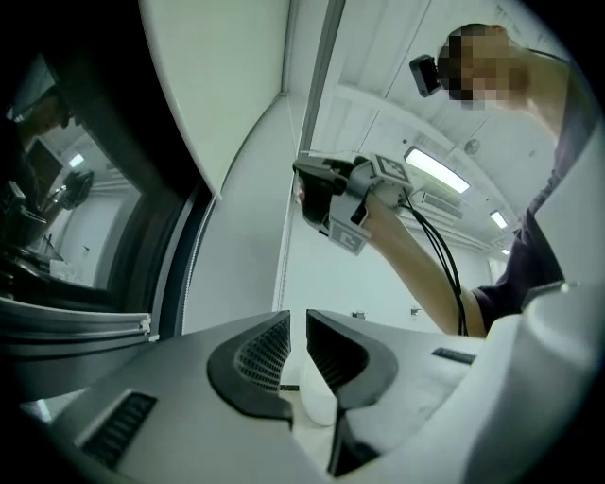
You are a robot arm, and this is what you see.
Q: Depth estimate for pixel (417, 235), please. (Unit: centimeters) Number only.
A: 237.5
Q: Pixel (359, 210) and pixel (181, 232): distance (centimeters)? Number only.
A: 42.9
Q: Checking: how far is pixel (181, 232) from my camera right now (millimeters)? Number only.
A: 322
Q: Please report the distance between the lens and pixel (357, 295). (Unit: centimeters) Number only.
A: 188.1
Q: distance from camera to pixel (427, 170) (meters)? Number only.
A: 1.194
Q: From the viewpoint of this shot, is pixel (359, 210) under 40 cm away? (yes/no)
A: yes
